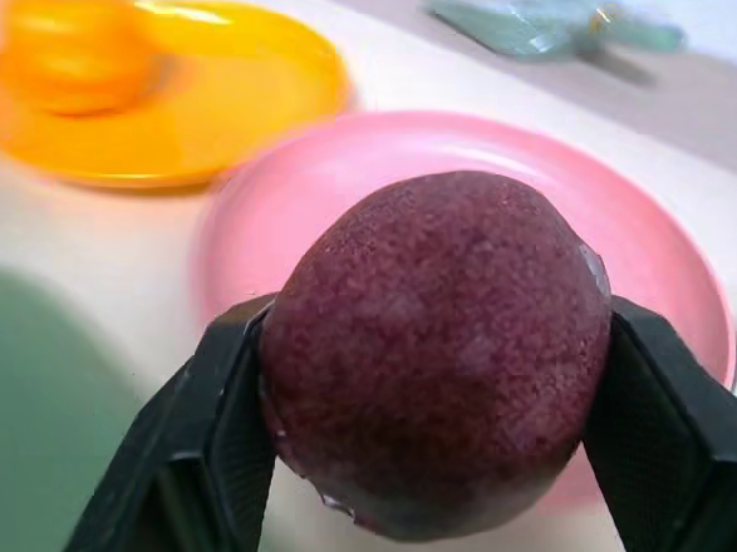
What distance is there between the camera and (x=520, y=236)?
68 mm

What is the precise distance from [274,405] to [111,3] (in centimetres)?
25.8

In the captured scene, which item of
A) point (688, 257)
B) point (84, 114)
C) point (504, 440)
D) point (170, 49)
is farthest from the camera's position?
point (170, 49)

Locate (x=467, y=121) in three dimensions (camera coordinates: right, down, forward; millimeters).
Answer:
(50, -78, 249)

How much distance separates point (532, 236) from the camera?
6.9cm

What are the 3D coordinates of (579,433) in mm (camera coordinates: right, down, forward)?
(30, 22, 69)

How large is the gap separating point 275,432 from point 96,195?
19.6 cm

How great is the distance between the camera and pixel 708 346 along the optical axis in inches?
6.65

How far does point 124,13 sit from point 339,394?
26.7cm

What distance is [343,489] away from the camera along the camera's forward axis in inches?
2.74

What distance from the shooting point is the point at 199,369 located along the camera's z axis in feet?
0.23

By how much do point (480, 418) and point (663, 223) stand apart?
194mm

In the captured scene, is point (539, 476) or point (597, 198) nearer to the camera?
point (539, 476)

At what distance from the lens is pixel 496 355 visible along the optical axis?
62 millimetres

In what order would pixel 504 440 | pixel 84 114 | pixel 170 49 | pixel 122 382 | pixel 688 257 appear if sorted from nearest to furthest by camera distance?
pixel 504 440, pixel 122 382, pixel 688 257, pixel 84 114, pixel 170 49

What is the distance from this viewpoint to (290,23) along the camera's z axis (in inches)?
12.82

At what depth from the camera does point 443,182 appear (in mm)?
75

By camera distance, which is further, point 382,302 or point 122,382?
point 122,382

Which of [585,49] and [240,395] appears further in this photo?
[585,49]

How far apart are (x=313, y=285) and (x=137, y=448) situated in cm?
3.1

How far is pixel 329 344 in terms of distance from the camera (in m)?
0.07

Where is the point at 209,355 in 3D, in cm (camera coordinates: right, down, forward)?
(-2.3, 1.2, 7.2)
